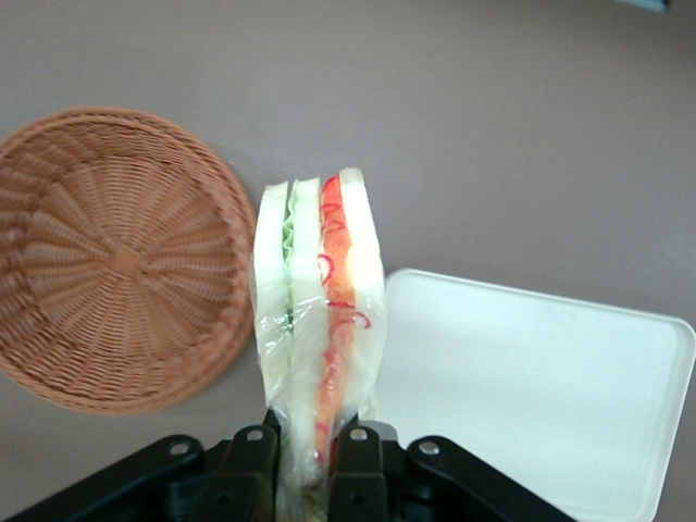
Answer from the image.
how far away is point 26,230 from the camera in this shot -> 42.9 cm
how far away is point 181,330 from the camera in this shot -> 44.5 cm
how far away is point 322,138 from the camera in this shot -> 45.1 cm
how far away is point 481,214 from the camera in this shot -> 46.8 cm
